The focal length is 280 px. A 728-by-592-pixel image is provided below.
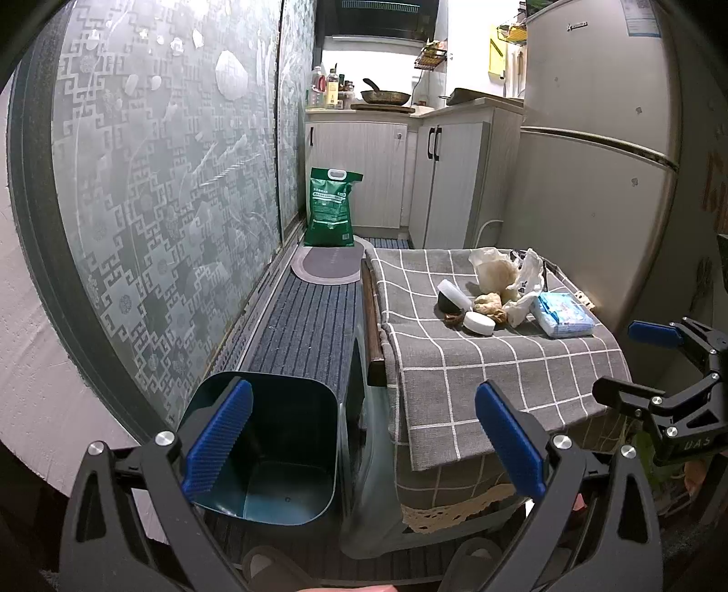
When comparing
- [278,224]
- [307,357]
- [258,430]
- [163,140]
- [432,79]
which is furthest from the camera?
[432,79]

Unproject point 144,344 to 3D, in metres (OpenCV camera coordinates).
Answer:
(-0.352, 0.070, 0.347)

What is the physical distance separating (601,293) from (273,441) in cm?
62.0

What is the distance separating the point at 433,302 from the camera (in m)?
0.292

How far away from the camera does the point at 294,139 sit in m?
1.263

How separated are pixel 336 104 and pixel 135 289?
55.21 inches

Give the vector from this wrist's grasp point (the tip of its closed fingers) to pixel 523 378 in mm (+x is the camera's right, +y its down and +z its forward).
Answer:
(130, 27, 61)

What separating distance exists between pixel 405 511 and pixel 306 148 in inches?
60.32

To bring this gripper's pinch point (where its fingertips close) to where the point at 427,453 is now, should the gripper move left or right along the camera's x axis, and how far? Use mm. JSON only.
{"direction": "right", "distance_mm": 42}

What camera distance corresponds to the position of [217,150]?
515 millimetres

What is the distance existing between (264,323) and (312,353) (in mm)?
218

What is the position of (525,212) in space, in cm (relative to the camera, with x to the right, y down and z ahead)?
(33.9, -18.5, 48.8)

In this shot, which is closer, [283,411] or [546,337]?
[546,337]

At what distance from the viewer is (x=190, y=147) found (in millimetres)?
411

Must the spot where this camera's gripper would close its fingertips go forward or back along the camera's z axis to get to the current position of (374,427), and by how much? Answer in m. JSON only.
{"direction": "forward", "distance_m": 0.099}

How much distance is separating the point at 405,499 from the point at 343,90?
70.36 inches

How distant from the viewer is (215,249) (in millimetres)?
587

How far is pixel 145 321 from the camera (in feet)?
1.158

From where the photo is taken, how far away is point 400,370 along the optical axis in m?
0.188

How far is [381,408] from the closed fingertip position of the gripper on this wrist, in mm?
101

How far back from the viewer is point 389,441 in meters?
0.193

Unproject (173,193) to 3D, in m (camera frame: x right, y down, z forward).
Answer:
(-0.341, -0.196, 0.393)

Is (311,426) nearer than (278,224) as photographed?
Yes

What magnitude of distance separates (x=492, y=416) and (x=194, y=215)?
23.33 inches

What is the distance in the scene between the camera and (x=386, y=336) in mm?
226

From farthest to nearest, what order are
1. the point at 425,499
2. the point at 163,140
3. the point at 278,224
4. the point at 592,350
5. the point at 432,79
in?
the point at 432,79 > the point at 278,224 > the point at 163,140 > the point at 592,350 > the point at 425,499

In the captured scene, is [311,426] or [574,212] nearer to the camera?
[574,212]
